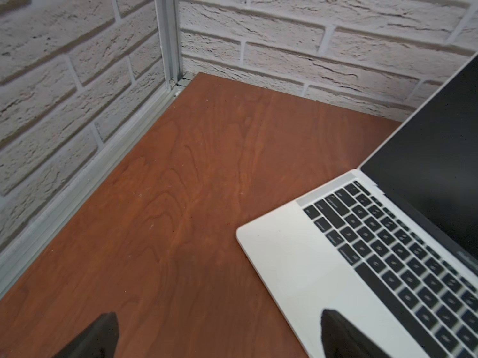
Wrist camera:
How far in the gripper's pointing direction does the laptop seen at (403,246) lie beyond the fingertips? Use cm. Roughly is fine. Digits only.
13

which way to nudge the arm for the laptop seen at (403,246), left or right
right

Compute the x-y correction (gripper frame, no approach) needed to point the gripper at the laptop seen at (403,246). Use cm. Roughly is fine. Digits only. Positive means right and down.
(21, 8)

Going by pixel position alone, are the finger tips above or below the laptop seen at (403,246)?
below

